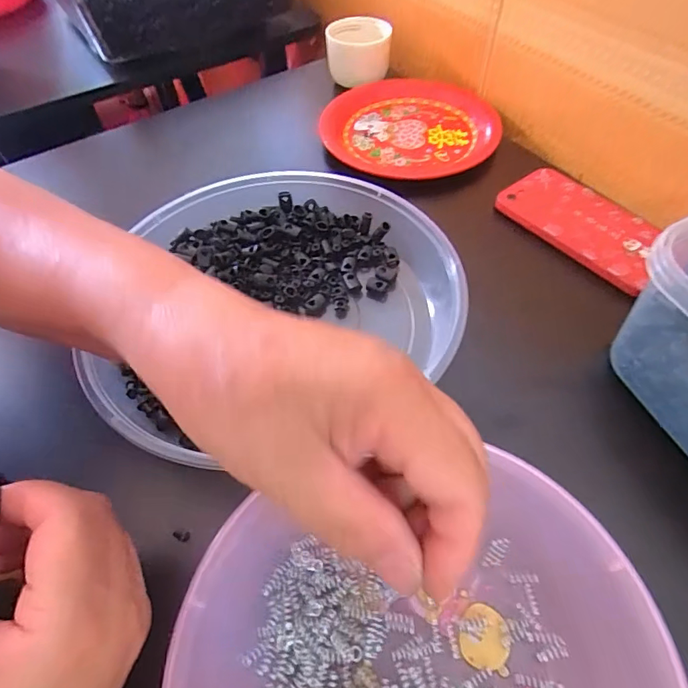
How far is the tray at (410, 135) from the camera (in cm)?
42.6
